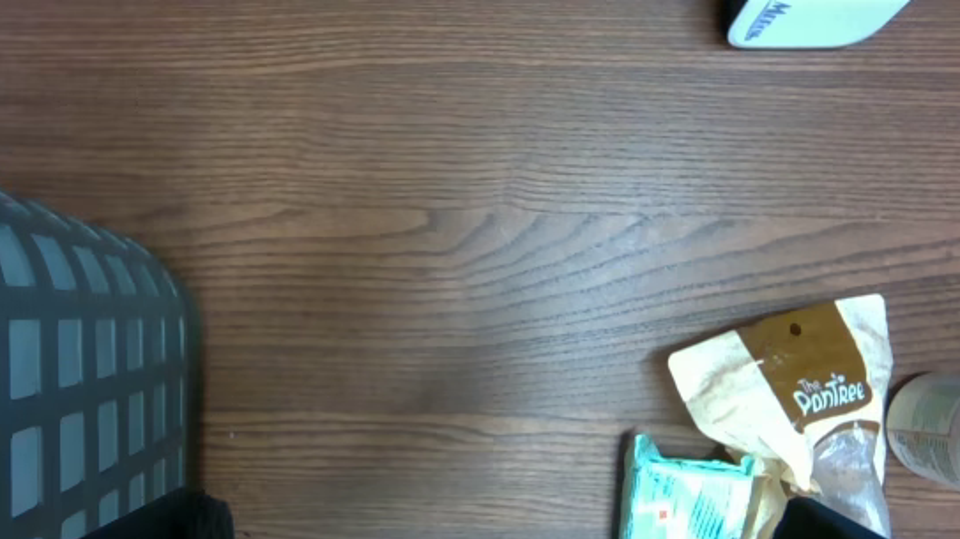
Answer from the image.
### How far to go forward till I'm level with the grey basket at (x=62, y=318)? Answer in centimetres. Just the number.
10.6

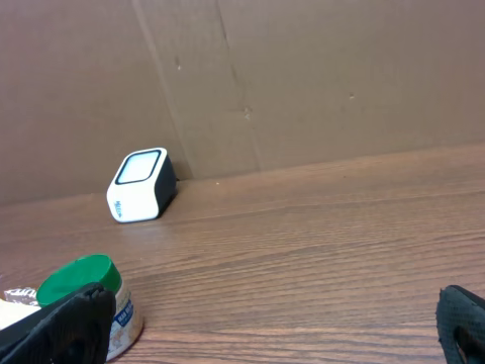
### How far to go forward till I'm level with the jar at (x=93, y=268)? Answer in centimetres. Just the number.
17.5

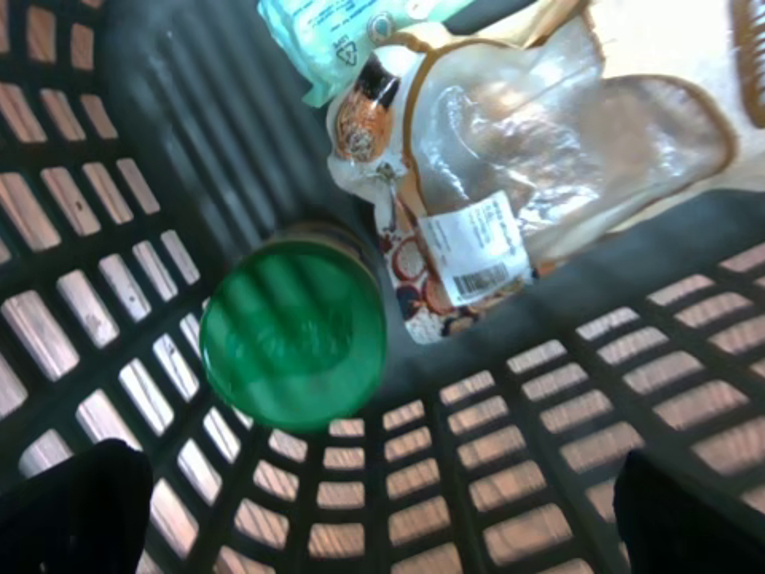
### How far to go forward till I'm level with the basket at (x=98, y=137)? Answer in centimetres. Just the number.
14.1

